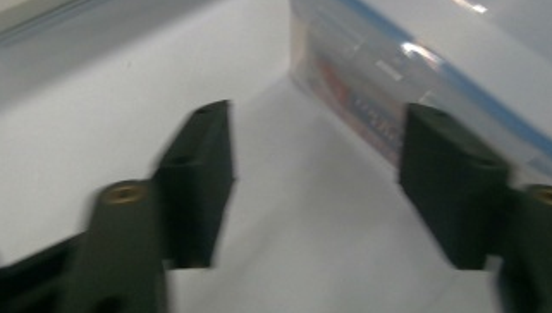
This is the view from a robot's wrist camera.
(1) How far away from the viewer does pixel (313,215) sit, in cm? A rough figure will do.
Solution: 15 cm
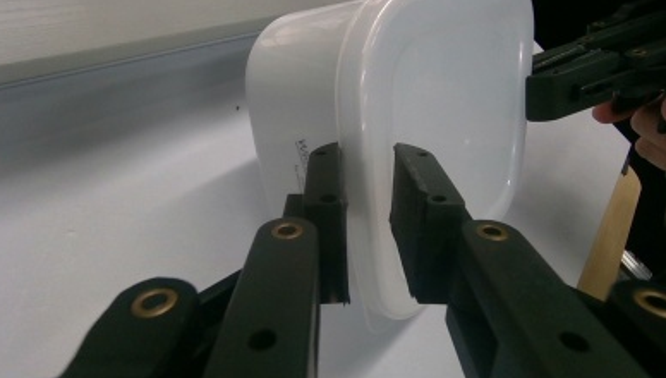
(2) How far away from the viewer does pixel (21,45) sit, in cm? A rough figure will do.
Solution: 15 cm
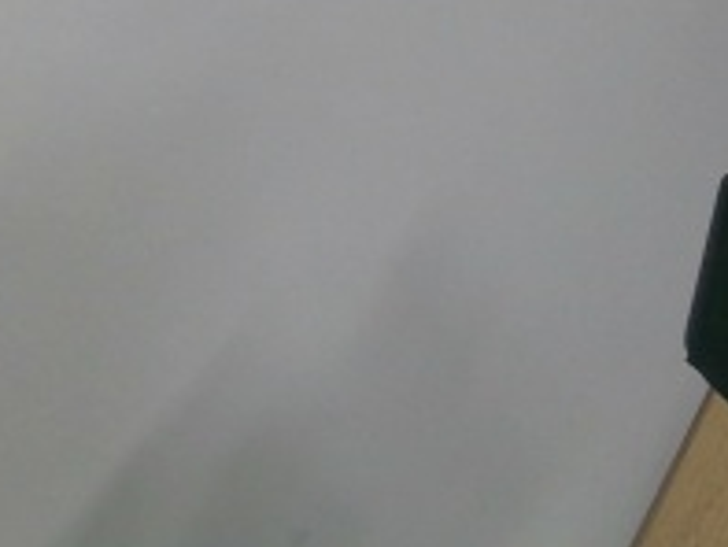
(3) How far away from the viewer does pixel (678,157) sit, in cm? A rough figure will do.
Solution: 19 cm
